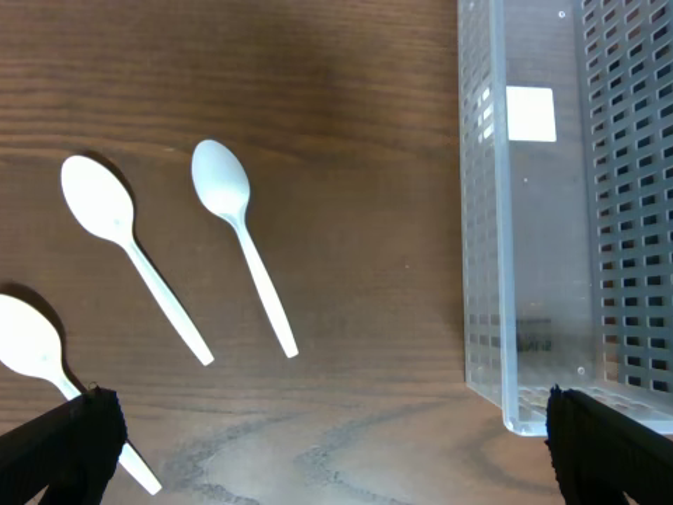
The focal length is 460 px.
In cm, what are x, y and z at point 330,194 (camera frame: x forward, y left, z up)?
(33.8, 0.5, 4.3)

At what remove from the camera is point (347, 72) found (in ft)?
1.154

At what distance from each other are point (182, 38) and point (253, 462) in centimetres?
31.1

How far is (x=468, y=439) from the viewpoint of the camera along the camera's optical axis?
327 mm

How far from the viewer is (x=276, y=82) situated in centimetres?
34.4

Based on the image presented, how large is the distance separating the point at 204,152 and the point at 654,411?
334 mm

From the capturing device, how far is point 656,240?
295 mm

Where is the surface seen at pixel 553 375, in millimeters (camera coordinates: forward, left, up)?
(339, -161, -91)

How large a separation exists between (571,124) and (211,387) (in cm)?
34.2

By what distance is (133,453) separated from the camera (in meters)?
0.299

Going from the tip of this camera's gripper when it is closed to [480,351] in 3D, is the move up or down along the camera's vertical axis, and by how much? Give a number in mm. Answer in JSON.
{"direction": "down", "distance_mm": 31}

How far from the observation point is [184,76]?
0.336 meters

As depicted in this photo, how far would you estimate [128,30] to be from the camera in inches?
13.22

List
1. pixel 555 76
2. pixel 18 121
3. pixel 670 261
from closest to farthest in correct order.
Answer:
pixel 670 261 → pixel 18 121 → pixel 555 76

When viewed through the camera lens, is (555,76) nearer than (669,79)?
No

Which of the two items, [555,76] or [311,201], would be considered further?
[555,76]

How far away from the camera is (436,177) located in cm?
34.9

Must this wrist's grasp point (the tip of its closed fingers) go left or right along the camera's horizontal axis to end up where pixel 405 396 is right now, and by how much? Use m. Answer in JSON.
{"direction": "right", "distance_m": 0.052}

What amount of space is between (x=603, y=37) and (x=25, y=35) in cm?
42.8

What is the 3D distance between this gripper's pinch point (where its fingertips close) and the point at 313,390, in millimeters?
233

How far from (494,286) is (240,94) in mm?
226

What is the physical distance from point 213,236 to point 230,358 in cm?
8.7

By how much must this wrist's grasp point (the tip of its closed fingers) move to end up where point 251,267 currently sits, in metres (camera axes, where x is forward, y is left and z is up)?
(0.228, 0.058, 0.023)

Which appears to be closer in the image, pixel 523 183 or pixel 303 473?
pixel 303 473

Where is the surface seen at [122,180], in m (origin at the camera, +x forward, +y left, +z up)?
(0.322, 0.153, 0.051)

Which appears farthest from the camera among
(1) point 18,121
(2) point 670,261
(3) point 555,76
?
(3) point 555,76

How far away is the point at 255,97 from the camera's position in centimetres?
34.1
